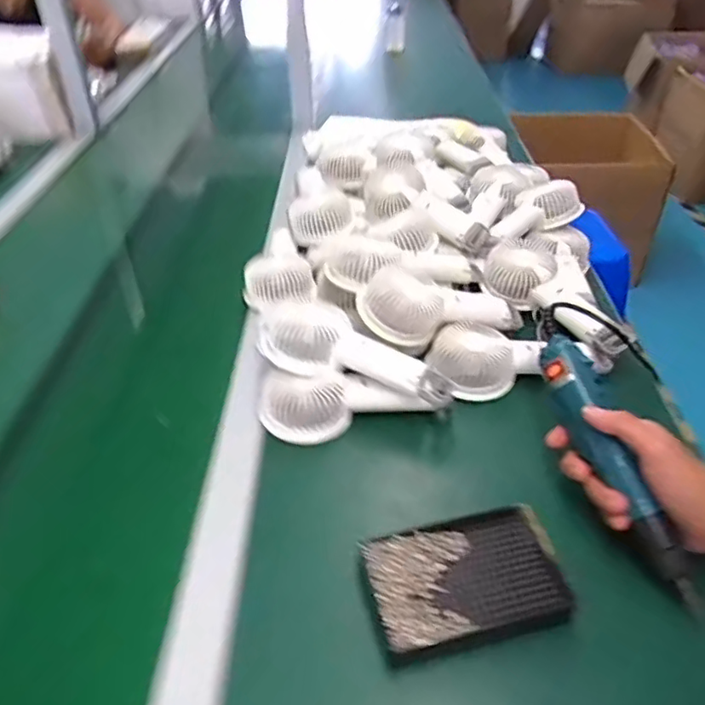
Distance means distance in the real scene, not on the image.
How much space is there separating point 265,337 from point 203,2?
6.044 ft

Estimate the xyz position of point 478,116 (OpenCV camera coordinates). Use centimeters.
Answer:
(30.3, -57.0, 149.5)

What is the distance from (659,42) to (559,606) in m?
2.426

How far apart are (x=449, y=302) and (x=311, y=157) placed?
1.767 ft

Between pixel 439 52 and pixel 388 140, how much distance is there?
799 mm

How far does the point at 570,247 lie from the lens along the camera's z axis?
75.5 cm

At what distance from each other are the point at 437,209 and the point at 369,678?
51.7cm

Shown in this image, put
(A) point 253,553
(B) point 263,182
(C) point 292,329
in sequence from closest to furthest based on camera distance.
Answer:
(A) point 253,553 → (C) point 292,329 → (B) point 263,182

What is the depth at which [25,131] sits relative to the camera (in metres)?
1.139

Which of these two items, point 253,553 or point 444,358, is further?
point 444,358

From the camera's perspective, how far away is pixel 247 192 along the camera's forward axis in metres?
1.506

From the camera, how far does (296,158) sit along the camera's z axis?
3.593 ft

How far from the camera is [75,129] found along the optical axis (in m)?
1.212

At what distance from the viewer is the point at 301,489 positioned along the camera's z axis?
549 millimetres

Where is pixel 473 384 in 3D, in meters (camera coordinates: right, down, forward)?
(0.119, 0.031, 0.609)

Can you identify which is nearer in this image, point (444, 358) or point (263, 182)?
point (444, 358)

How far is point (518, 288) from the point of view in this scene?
67.9cm

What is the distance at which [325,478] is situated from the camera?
555 millimetres

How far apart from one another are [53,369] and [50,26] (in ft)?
2.325

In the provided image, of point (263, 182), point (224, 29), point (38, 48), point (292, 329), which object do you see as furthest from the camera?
point (224, 29)

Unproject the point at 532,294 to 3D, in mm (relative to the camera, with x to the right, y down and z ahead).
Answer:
(200, -65, 686)

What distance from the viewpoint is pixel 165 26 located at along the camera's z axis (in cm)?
162.2

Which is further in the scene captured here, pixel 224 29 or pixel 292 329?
pixel 224 29
